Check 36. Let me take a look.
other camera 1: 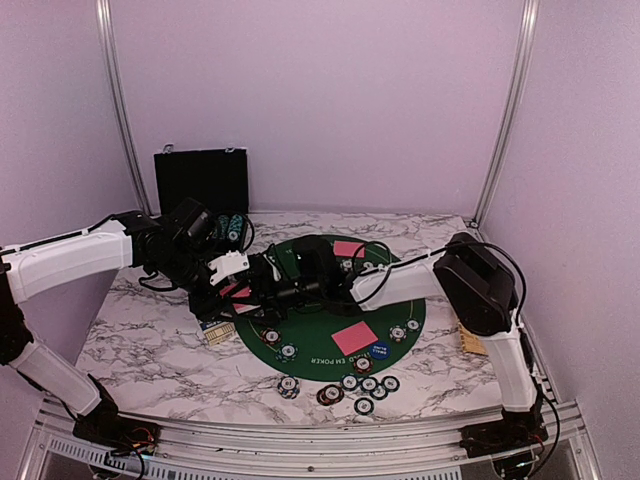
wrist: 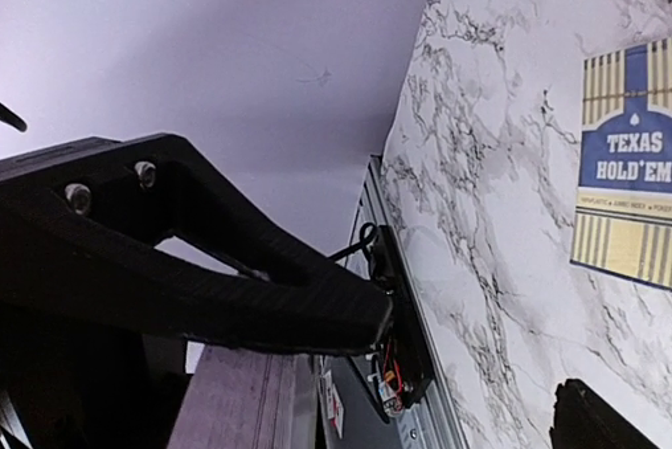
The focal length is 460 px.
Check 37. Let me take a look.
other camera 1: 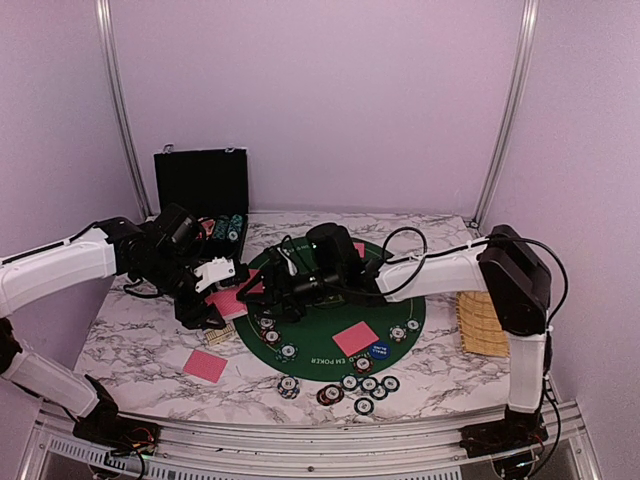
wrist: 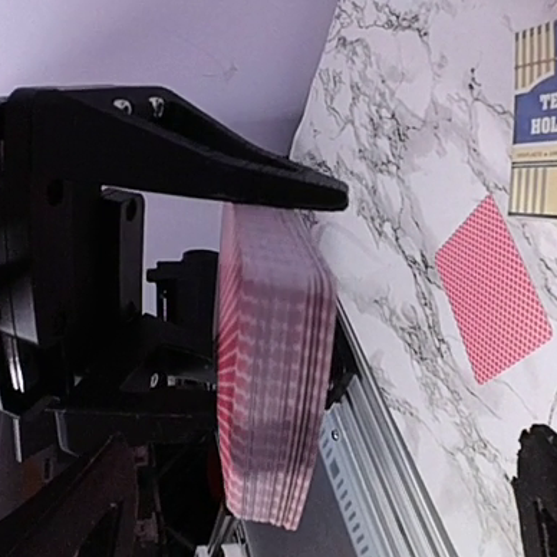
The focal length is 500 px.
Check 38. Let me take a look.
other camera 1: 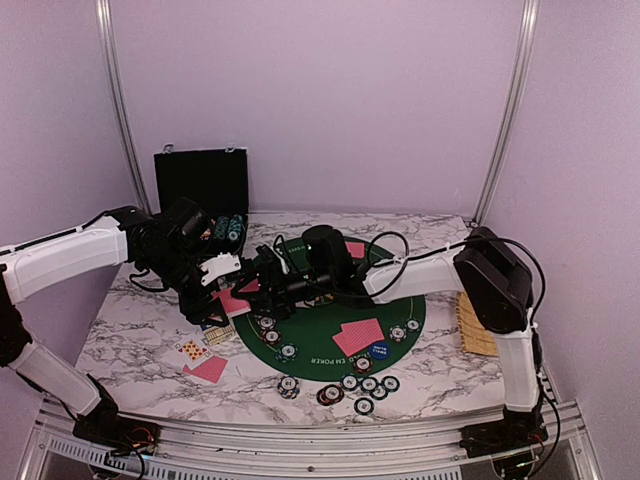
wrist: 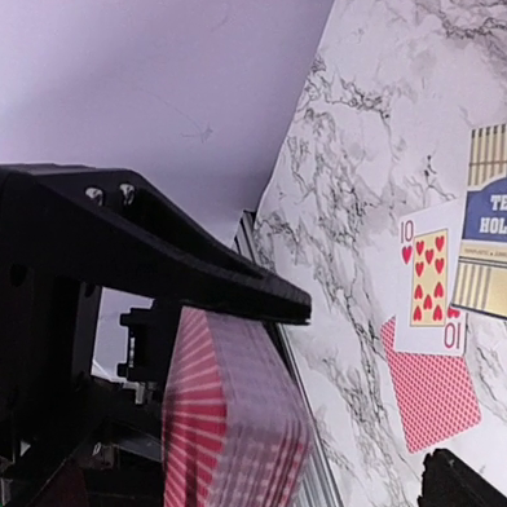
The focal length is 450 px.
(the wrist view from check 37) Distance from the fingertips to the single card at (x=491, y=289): 18.3 centimetres.
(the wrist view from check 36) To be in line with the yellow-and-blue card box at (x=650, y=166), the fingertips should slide 9.1 centimetres right.
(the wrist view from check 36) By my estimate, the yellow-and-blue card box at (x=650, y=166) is 14.7 centimetres from the camera.
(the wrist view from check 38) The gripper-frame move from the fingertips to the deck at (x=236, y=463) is 0.4 centimetres left, 2.9 centimetres up and 1.6 centimetres back.
